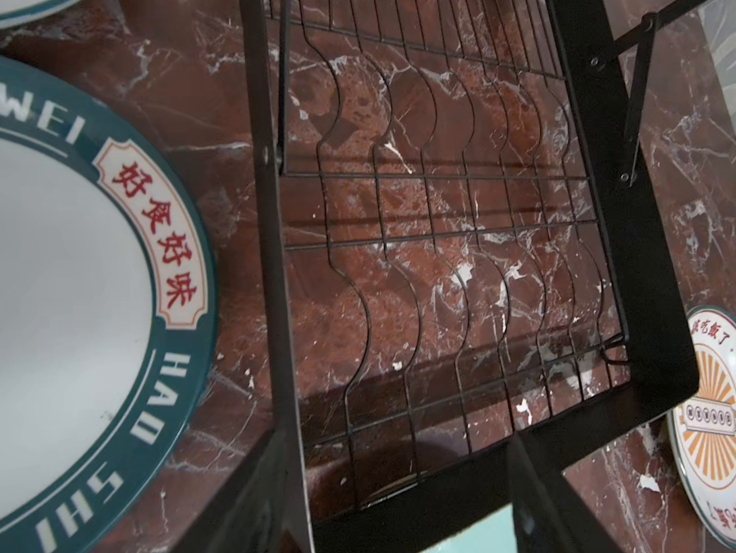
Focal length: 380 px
(1) In a list sorted by increasing x-coordinate, would an object exactly at the image centre come after or before the lettered plate at [37, 310]?
Solution: after
(2) Is the horizontal gap from the lettered plate at [37, 310] to the left edge bigger than half the image width?
Solution: no
